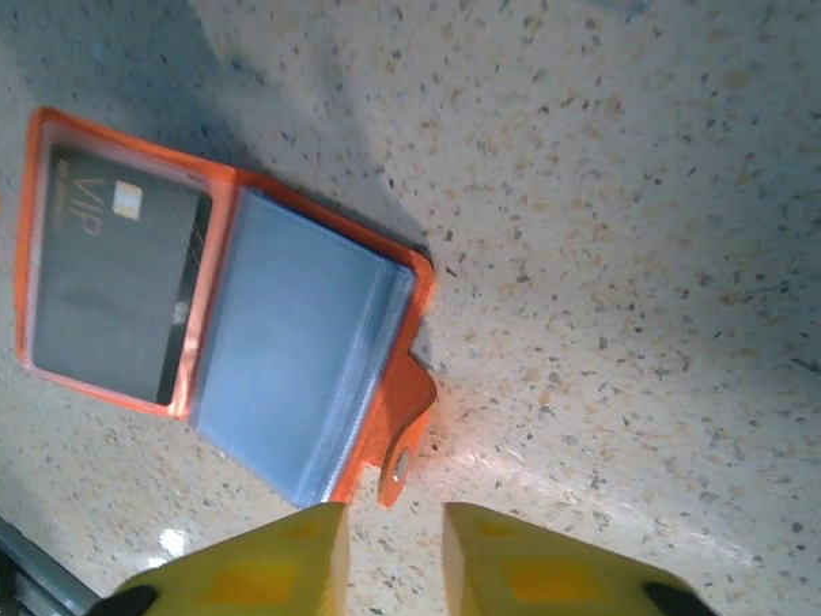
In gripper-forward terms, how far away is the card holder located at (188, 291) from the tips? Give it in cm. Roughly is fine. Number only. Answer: 10
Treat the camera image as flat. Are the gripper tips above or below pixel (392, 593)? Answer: above
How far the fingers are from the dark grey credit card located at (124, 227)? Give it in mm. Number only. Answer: 144
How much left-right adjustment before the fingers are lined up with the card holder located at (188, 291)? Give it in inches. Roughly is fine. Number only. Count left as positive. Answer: +3
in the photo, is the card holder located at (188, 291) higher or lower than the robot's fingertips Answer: higher
